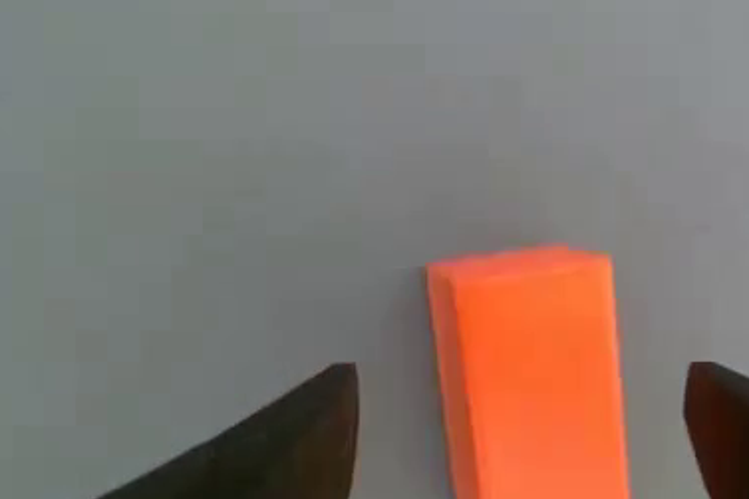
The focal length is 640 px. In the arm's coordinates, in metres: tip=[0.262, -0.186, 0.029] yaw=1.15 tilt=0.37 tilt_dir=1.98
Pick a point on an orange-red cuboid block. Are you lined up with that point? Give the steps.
Orange-red cuboid block: at (531, 412)
Spot straight below the gripper: (511, 377)
Error right in the picture ≈ 0.004 m
Error up in the picture ≈ -0.007 m
Picture right, in the arm's axes = (cos(yaw), sin(yaw)) = (cos(1.15), sin(1.15)) = (0.408, 0.913)
Picture up, in the arm's axes = (-sin(yaw), cos(yaw)) = (-0.913, 0.408)
Move = error right · picture right + error up · picture up = 0.004 · (0.408, 0.913) + (-0.007) · (-0.913, 0.408) = (0.008, 0.001) m
Goal = tip + move = (0.262, -0.186) + (0.008, 0.001) = (0.270, -0.185) m
Length of the move = √(0.008² + 0.001²) = 0.008 m
Lined up (within 0.02 m)? 0.008 < 0.02, so yes
